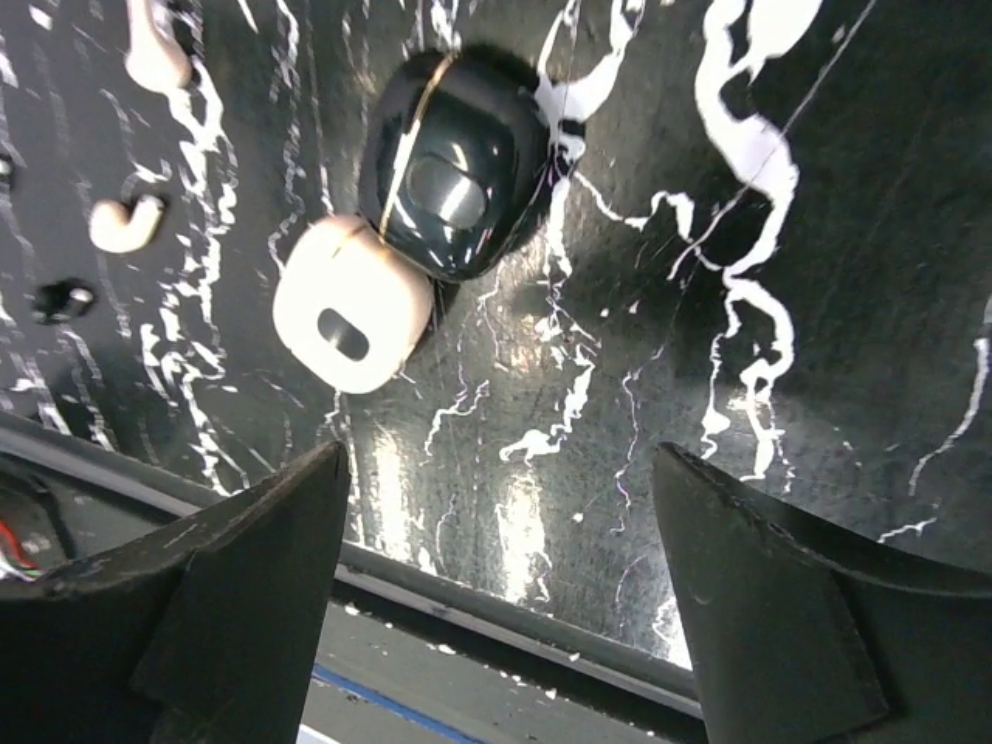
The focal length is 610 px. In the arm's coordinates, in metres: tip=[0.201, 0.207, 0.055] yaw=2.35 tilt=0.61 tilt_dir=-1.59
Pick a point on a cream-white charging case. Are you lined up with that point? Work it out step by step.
Cream-white charging case: pixel (352, 306)
Going straight down, the gripper lands at: (559, 386)
Gap right in the picture ≈ -0.054 m
Gap up in the picture ≈ 0.027 m
Picture right, in the arm's axes = (cos(yaw), sin(yaw)) = (cos(2.35), sin(2.35)) = (-0.703, 0.711)
Picture up, in the arm's axes = (-sin(yaw), cos(yaw)) = (-0.711, -0.703)
Move = gap right × picture right + gap up × picture up = -0.054 × (-0.703, 0.711) + 0.027 × (-0.711, -0.703) = (0.019, -0.057) m
Goal = tip + move = (0.201, 0.207) + (0.019, -0.057) = (0.220, 0.150) m
Length of the move = √(0.019² + (-0.057)²) = 0.060 m
Lined up (within 0.02 m)? 0.060 ≥ 0.02, so no
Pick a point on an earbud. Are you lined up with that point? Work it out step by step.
Earbud: pixel (118, 231)
Going straight down, the gripper lands at: (559, 386)
Gap right in the picture ≈ -0.170 m
Gap up in the picture ≈ 0.036 m
Picture right, in the arm's axes = (cos(yaw), sin(yaw)) = (cos(2.35), sin(2.35)) = (-0.703, 0.711)
Picture up, in the arm's axes = (-sin(yaw), cos(yaw)) = (-0.711, -0.703)
Move = gap right × picture right + gap up × picture up = -0.170 × (-0.703, 0.711) + 0.036 × (-0.711, -0.703) = (0.094, -0.146) m
Goal = tip + move = (0.201, 0.207) + (0.094, -0.146) = (0.295, 0.061) m
Length of the move = √(0.094² + (-0.146)²) = 0.174 m
Lined up (within 0.02 m)? 0.174 ≥ 0.02, so no
